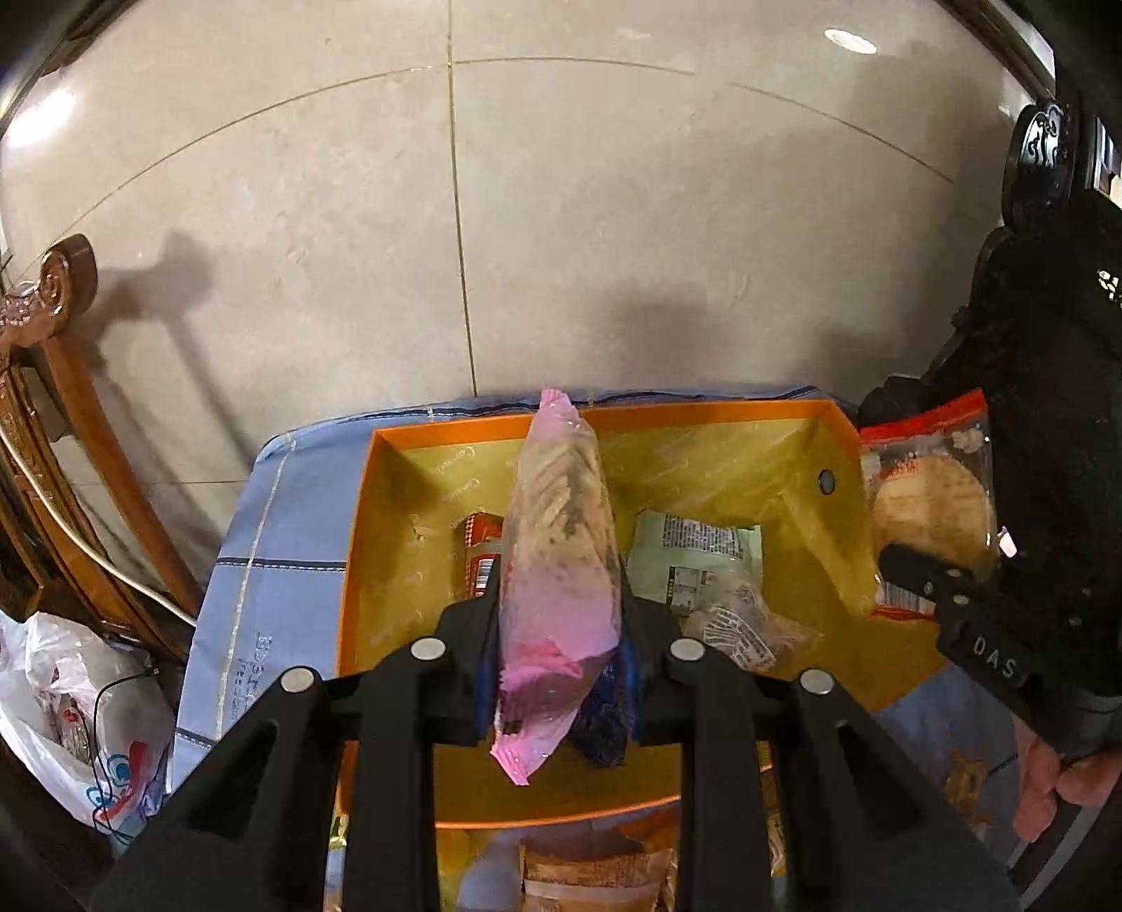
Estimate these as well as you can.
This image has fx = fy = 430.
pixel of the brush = not in this picture
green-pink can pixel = not in frame
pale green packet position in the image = (691, 553)
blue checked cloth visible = yes
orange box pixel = (700, 410)
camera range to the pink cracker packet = 98mm
